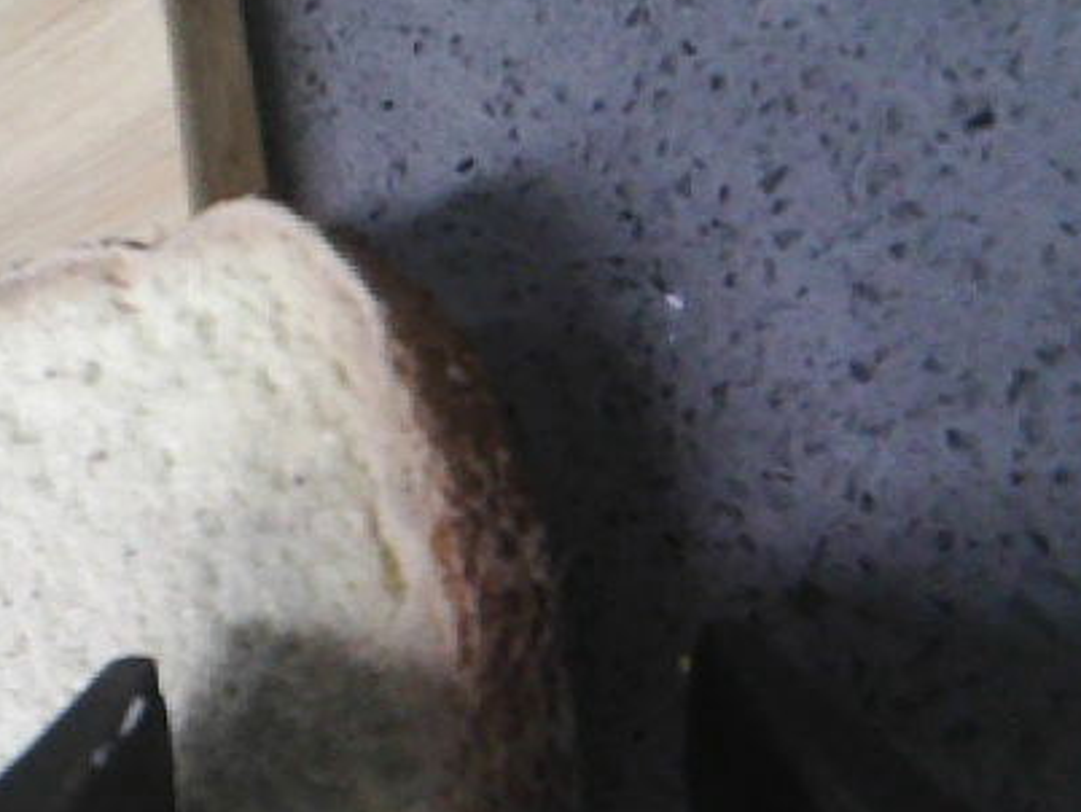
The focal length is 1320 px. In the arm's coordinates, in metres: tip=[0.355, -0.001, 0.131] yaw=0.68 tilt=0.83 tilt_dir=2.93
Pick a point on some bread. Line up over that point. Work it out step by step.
Bread: at (216, 461)
Where the gripper would land: (447, 741)
Gap right in the image ≈ -0.025 m
Gap up in the image ≈ 0.028 m
Image right, in the arm's axes = (cos(yaw), sin(yaw)) = (cos(0.68), sin(0.68)) = (0.778, 0.629)
Image up, in the arm's axes = (-sin(yaw), cos(yaw)) = (-0.629, 0.778)
Move = gap right × image right + gap up × image up = -0.025 × (0.778, 0.629) + 0.028 × (-0.629, 0.778) = (-0.037, 0.006) m
Target = tip + move = (0.355, -0.001) + (-0.037, 0.006) = (0.318, 0.005) m
Length of the move = √((-0.037)² + 0.006²) = 0.037 m
Lined up before the move (within 0.02 m)? 0.037 ≥ 0.02, so no
